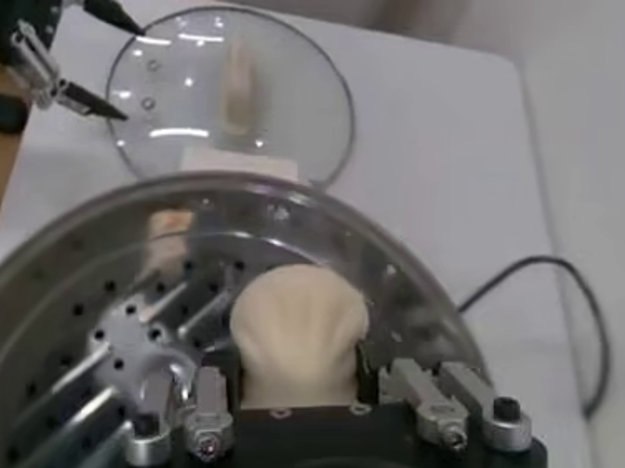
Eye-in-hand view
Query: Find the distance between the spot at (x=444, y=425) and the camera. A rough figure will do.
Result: 15 centimetres
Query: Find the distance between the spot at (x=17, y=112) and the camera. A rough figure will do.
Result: 135 centimetres
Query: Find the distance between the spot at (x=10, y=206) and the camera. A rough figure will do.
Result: 50 centimetres
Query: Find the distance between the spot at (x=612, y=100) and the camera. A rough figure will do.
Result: 58 centimetres
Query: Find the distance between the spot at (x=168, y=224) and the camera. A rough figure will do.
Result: 35 centimetres
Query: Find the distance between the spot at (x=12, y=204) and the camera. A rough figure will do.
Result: 51 centimetres
